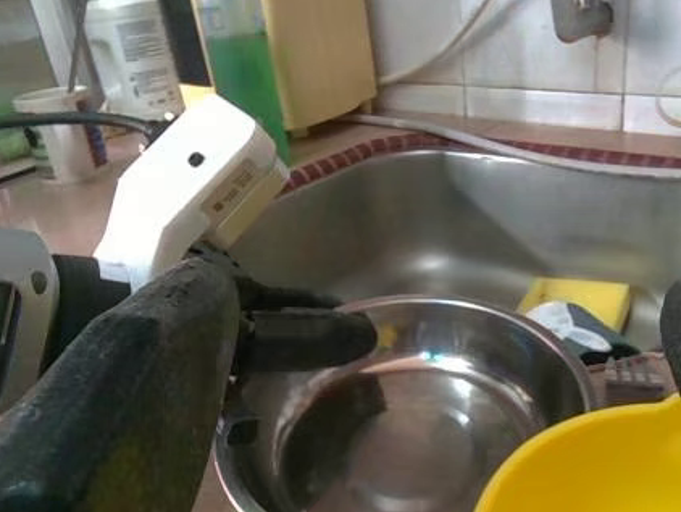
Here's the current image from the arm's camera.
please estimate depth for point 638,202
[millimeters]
554 mm
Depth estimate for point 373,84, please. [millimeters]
809 mm
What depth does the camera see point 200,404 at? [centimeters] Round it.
8 cm
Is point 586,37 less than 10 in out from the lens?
no
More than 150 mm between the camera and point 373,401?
yes
